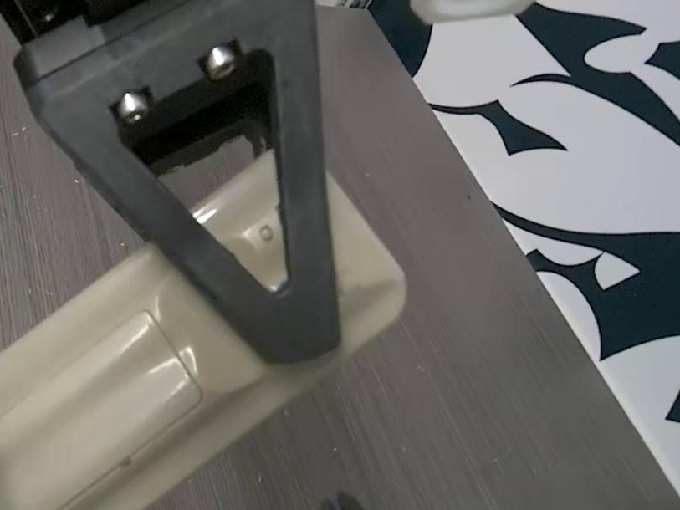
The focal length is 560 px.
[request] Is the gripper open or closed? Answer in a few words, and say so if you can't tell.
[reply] Can't tell; only one finger is clearly visible.
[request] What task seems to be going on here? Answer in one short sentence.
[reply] The gripper seems to be reaching for or handling a shiny cream-coloured plastic object on a grey surface.
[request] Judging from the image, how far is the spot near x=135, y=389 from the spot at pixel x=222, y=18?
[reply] about 3.2 inches
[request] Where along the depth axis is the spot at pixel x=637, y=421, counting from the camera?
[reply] about 27.8 inches
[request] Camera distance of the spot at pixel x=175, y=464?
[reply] about 5.2 inches
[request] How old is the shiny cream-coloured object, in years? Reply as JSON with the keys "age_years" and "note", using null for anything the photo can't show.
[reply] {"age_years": null, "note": "The photo can't show how old the object is."}
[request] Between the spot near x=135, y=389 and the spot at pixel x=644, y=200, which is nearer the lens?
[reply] the spot near x=135, y=389
